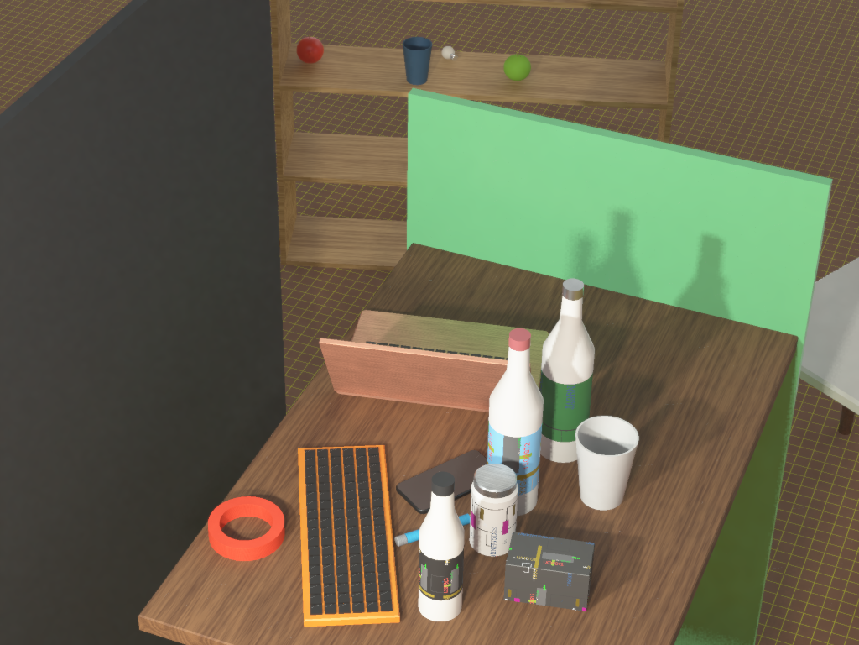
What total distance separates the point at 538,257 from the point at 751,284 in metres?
0.368

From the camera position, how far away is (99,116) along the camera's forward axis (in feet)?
8.913

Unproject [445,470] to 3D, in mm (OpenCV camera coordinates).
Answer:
(24, 220, 2825)

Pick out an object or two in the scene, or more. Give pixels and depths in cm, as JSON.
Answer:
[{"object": "laptop", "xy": [424, 367], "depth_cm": 282.1}]

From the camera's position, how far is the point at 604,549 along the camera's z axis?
2707mm

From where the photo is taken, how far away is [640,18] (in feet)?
18.592

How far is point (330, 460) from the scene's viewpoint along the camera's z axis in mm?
2827

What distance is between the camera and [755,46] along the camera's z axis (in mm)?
5540

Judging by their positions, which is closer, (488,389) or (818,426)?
(488,389)

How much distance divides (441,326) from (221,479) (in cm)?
61.1

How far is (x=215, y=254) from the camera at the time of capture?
3.208 metres

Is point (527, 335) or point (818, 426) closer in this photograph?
point (527, 335)

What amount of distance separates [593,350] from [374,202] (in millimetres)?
2147

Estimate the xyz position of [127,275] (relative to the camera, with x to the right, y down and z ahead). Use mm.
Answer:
(-463, -71, 2919)

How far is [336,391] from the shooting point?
2978 millimetres

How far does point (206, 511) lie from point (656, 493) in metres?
0.980

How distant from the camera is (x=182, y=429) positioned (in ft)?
10.677

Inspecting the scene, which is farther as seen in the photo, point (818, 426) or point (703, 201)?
point (818, 426)
